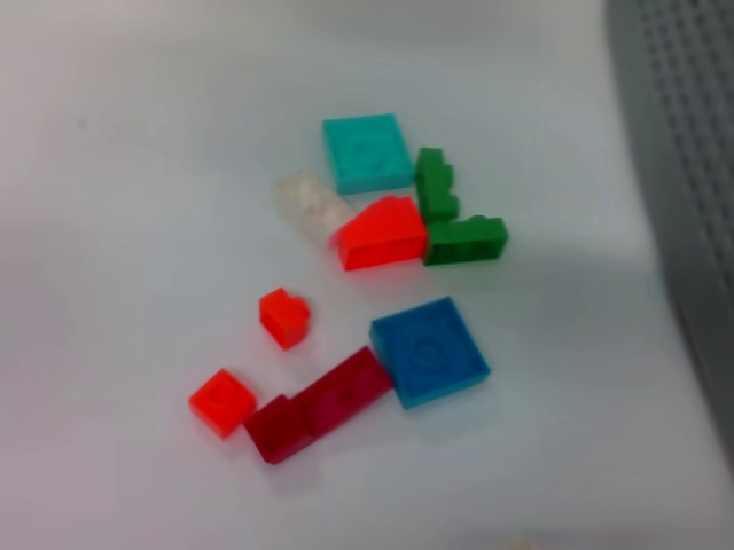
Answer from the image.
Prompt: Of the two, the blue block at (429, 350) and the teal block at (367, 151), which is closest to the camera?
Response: The blue block

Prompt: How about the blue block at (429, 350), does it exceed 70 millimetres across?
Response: Nope

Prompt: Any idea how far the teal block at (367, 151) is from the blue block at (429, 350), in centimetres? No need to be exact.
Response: 9 centimetres

